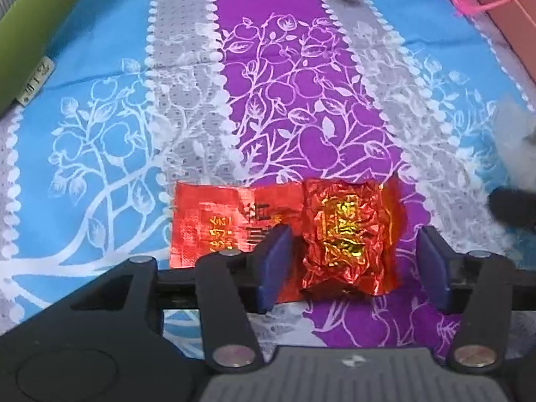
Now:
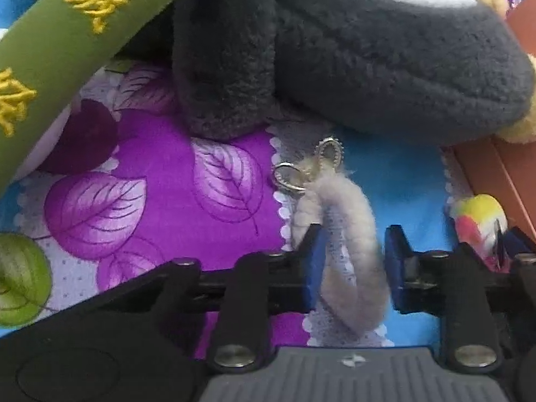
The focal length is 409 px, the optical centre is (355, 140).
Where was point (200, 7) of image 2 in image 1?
out of view
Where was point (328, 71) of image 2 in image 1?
out of view
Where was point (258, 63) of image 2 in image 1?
out of view
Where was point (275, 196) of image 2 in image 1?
out of view
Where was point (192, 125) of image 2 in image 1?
out of view
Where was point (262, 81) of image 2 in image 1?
out of view
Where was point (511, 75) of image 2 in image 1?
out of view
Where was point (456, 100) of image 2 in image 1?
out of view
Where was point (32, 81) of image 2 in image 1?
out of view
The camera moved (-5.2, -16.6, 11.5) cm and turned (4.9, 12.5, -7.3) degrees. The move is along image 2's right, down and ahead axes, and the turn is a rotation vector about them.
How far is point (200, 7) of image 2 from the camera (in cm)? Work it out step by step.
In image 1: out of view, so can't triangulate
Depth by eye ≈ 14.5 cm
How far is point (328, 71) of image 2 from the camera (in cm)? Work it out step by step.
In image 1: out of view, so can't triangulate
Depth by eye ≈ 16.8 cm
